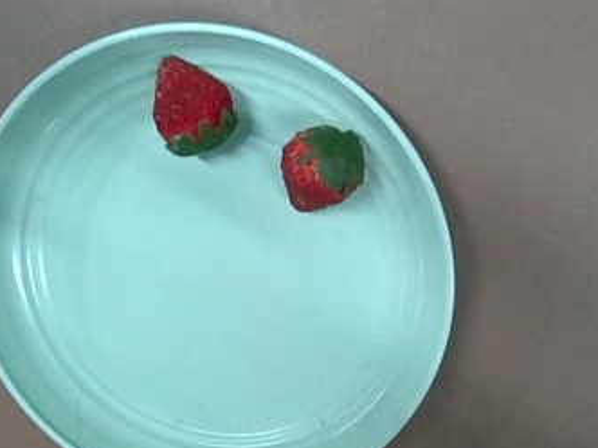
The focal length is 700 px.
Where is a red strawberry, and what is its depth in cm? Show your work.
Location: (197, 119)
Edge pixels: (180, 59), (203, 151)
Span in the image = sqrt((203 - 180)**2 + (151 - 59)**2) = 95 px
True span ~ 3.6 cm
Depth = focal length * true span / span in the image = 700 * 3.6 / 95 = 26.5 cm
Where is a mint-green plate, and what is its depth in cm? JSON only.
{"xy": [224, 346], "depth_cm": 30.5}
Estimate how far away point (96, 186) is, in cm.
28.8
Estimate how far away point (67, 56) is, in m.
0.253
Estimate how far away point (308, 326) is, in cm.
29.9
